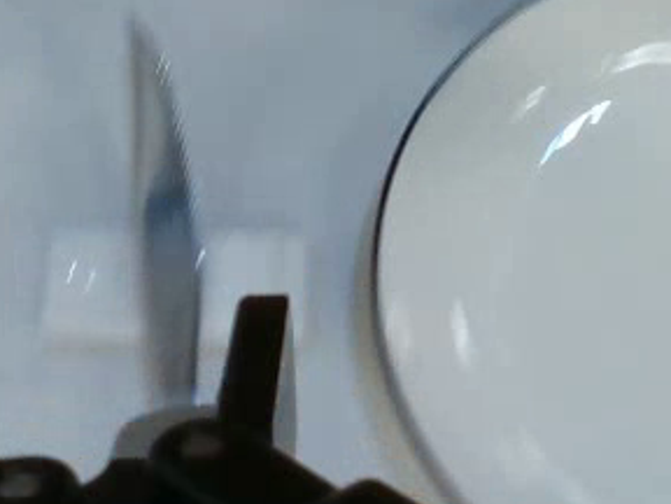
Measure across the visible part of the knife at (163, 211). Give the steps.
Real size ≈ 1.7 cm
Edge pixels: (134, 215), (192, 209)
Size in pixels = √((192 - 134)² + (215 - 209)²) = 58 px
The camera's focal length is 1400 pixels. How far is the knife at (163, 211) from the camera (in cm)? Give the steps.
Depth = focal length × real size / size in pixels = 1400 × 1.7 / 58 = 41.0 cm
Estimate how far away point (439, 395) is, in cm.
35.5
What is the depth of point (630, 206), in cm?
38.2
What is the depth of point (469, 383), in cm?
35.9
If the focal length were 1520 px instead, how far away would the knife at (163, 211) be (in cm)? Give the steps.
Depth = focal length × real size / size in pixels = 1520 × 1.7 / 58 = 44.6 cm
